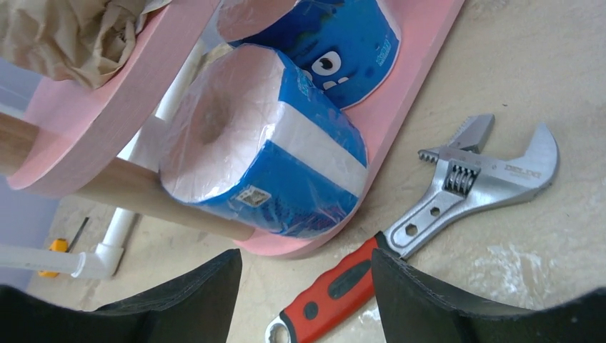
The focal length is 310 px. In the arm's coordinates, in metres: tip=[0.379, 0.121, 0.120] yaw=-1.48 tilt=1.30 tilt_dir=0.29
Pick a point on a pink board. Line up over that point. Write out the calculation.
Pink board: at (426, 17)
Going straight down, the gripper lands at: (390, 282)
Gap right in the picture: about 0.075 m
Gap up in the picture: about 0.200 m
Picture right, in the arm's axes = (cos(yaw), sin(yaw)) = (cos(-1.48), sin(-1.48)) = (0.091, -0.996)
Picture up, in the arm's axes = (-sin(yaw), cos(yaw)) = (0.996, 0.091)
Move = gap right * picture right + gap up * picture up = 0.075 * (0.091, -0.996) + 0.200 * (0.996, 0.091) = (0.206, -0.057) m
Goal = tip + move = (0.379, 0.121) + (0.206, -0.057) = (0.585, 0.064) m
Length of the move = sqrt(0.206^2 + (-0.057)^2) = 0.214 m
Lined up to begin with (within 0.02 m)? 0.214 >= 0.02, so no
